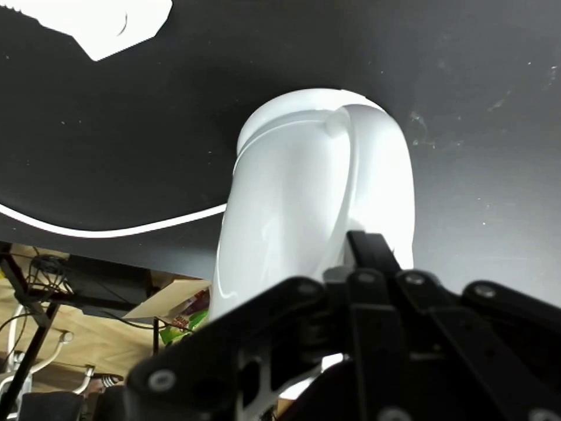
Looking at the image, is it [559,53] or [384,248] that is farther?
[559,53]

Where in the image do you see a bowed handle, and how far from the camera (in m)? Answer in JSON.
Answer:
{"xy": [383, 175], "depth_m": 0.195}

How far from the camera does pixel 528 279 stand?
464 mm

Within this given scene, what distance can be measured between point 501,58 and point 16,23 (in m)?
0.318

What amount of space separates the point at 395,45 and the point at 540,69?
9.7 centimetres

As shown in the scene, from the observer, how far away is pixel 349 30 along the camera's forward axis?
269 millimetres

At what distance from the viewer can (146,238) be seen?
0.466 meters

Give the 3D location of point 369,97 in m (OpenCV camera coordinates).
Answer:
(0.063, -0.081, 0.306)

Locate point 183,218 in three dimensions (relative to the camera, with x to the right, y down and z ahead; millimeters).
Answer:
(-97, 9, 432)

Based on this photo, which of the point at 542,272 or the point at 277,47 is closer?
the point at 277,47

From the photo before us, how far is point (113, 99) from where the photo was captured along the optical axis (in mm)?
329

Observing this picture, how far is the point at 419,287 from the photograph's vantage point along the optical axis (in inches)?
4.81

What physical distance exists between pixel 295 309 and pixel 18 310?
2586 mm

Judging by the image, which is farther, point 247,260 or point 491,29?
point 491,29

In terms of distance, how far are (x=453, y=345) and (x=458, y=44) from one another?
0.776 ft

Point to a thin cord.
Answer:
[100,233]

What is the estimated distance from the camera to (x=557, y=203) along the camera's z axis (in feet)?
1.218

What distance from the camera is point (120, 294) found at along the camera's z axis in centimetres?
184.7

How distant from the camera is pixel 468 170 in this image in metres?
0.351
